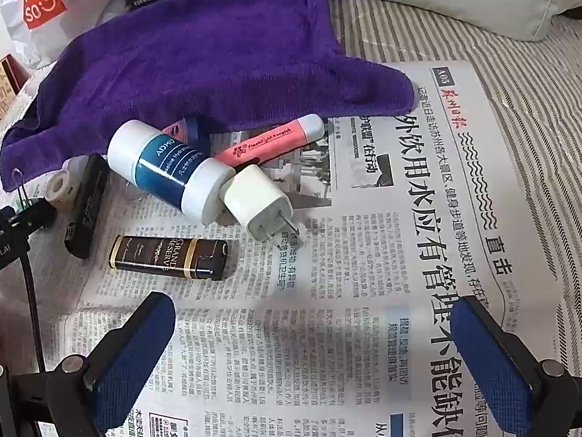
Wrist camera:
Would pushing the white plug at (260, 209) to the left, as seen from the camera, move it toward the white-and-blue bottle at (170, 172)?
Yes.

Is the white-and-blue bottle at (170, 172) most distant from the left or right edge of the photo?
Right.

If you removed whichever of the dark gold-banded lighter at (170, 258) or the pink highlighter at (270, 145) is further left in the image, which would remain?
The pink highlighter.

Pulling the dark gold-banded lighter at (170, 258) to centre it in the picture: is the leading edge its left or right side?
Right.

